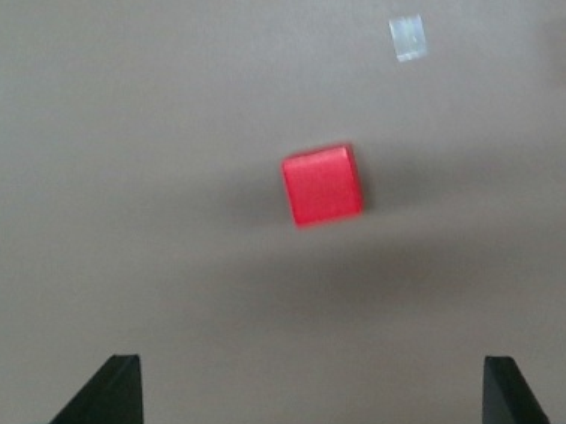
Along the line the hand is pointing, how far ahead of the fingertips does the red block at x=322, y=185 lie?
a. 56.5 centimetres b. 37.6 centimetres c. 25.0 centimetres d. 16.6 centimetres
c. 25.0 centimetres
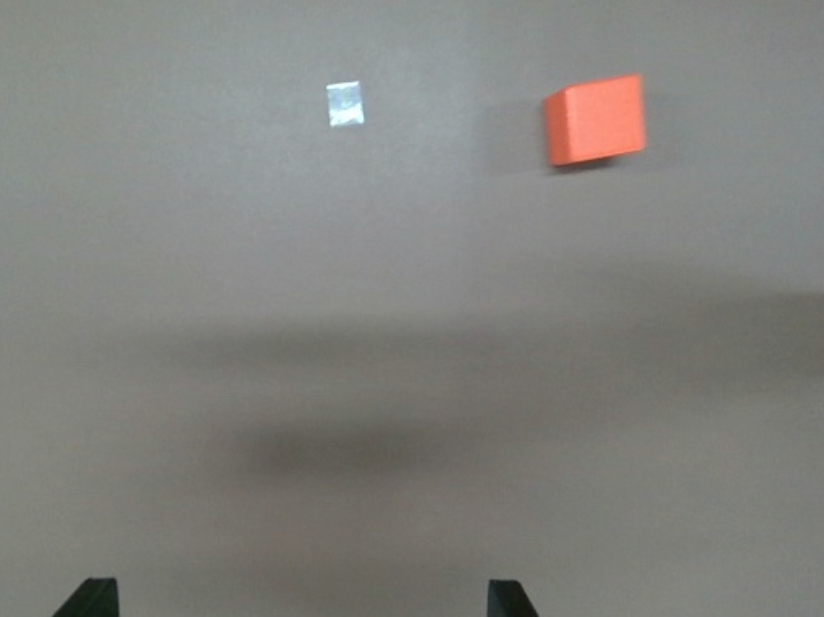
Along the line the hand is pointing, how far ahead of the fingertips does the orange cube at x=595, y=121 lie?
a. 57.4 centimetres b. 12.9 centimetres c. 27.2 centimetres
c. 27.2 centimetres
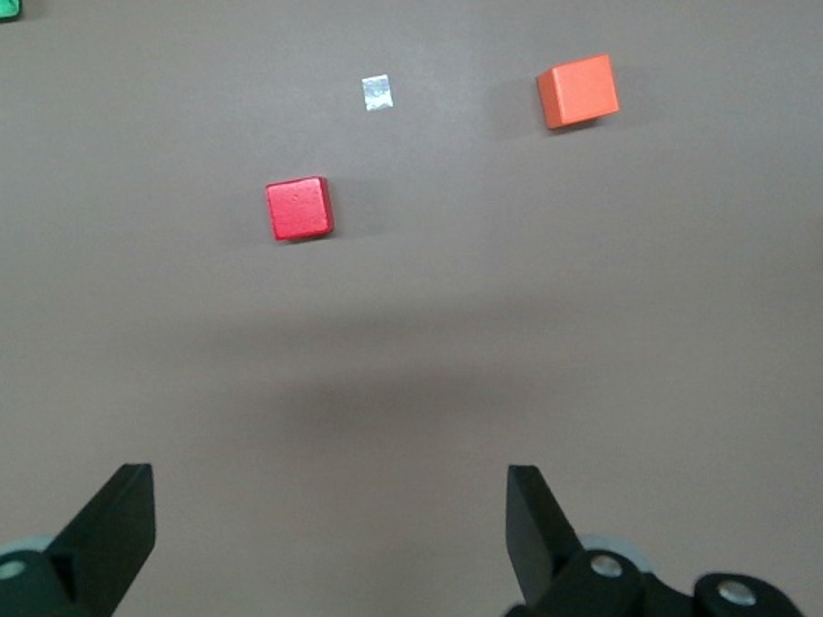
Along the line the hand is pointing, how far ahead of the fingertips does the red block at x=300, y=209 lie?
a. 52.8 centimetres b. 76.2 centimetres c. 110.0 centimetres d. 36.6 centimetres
d. 36.6 centimetres
